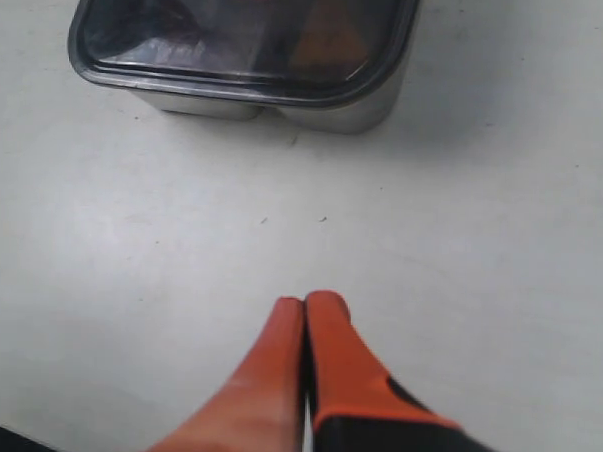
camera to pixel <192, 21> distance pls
About 28.9 cm.
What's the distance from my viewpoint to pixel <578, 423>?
23.2 cm from the camera.
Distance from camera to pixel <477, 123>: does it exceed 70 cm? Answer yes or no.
no
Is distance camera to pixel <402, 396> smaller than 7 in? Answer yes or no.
yes
